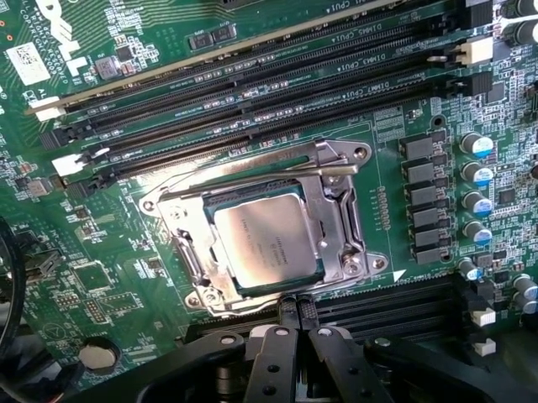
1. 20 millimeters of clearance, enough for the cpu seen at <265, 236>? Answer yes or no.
No
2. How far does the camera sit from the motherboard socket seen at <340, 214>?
14.3 centimeters
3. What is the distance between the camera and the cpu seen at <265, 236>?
14.5 centimeters
